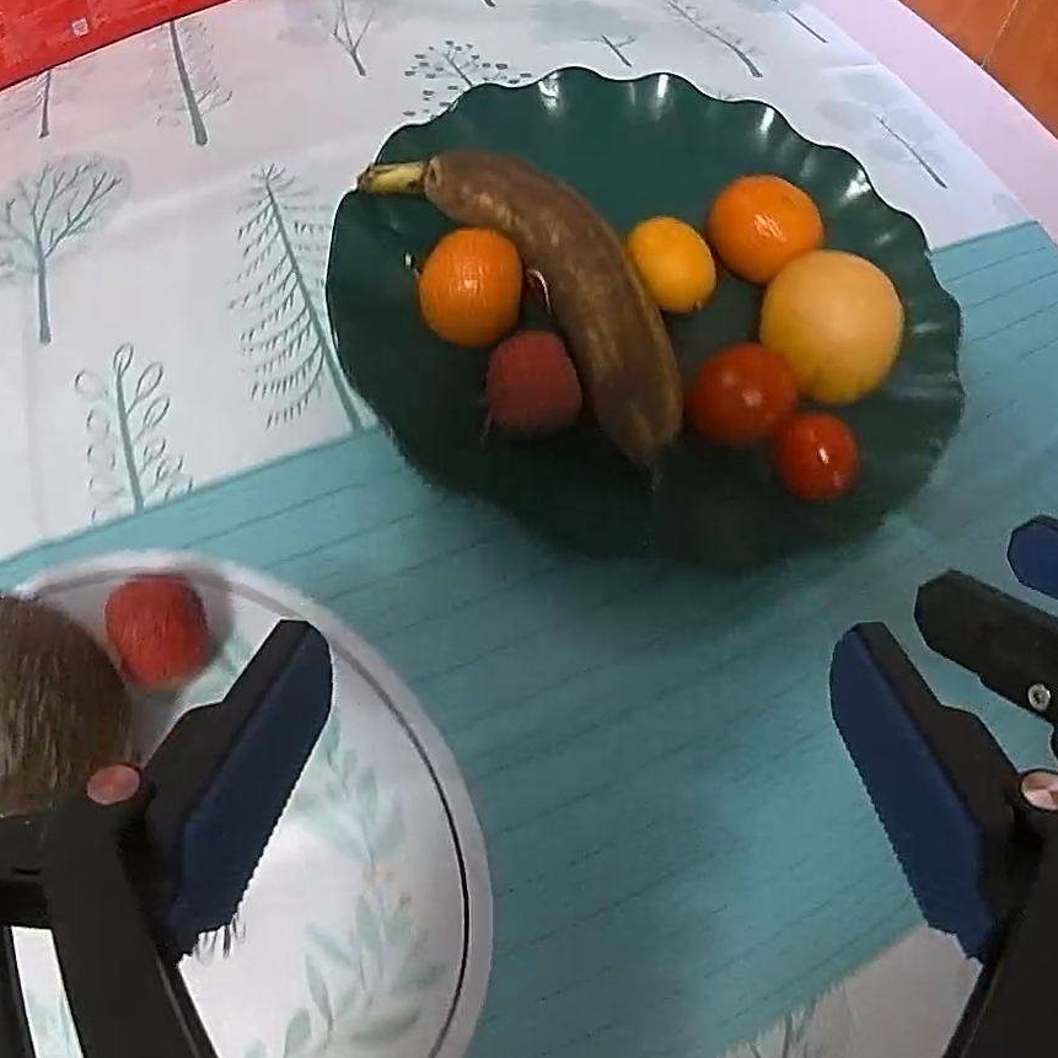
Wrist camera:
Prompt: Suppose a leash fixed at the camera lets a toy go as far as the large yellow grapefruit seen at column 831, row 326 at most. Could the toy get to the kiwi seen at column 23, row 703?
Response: yes

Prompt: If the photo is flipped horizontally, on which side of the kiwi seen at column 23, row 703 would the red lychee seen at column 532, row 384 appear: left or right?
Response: left

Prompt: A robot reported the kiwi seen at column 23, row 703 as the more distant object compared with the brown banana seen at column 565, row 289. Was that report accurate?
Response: no

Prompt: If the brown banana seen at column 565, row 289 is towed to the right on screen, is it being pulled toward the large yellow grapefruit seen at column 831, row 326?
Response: yes

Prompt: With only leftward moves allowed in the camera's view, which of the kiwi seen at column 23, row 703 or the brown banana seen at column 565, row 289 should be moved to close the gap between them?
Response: the brown banana

